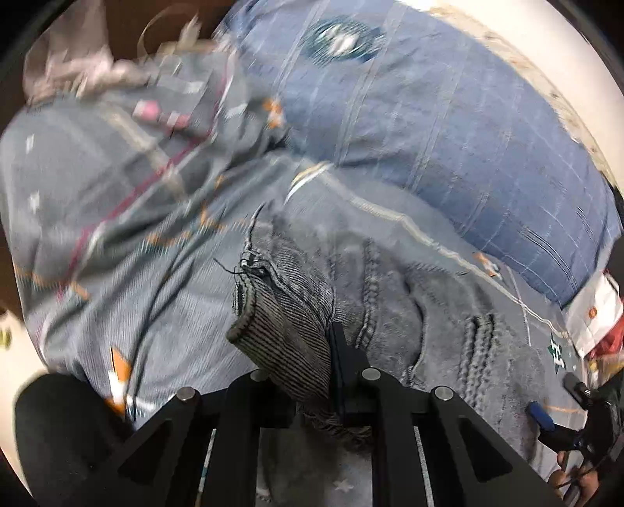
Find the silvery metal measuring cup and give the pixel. I'd need a view that shows the silvery metal measuring cup, and this one doesn't.
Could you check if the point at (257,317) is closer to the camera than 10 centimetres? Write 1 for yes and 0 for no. 1
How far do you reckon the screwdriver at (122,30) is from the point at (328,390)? I don't see the screwdriver anywhere in the frame.
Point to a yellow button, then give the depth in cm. This photo doesn't show any yellow button.
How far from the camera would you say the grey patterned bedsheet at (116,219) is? 14.3 centimetres.
